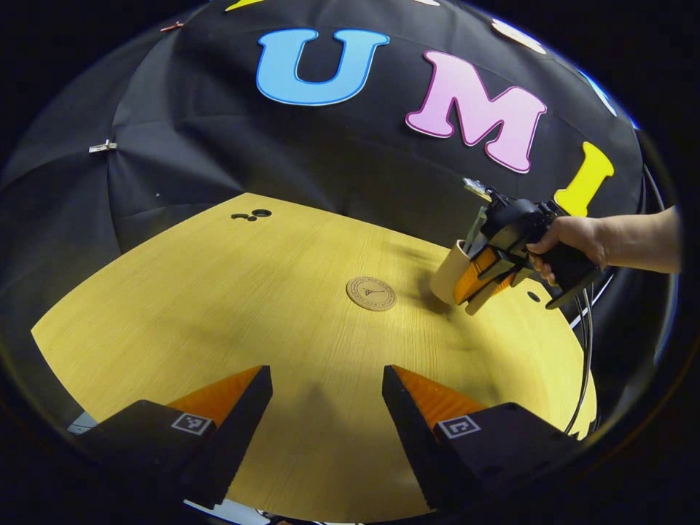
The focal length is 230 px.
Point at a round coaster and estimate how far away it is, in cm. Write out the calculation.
Position in the image: (369, 290)
Opposite edges: (346, 285), (395, 301)
Span in the image = √((395 - 346)² + (301 - 285)²) = 52 px
True span ≈ 9.0 cm
Distance = focal length · true span / span in the image = 230 · 9.0 / 52 = 39.8 cm
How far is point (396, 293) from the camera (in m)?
0.412
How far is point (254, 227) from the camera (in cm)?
52.0
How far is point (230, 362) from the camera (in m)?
0.229
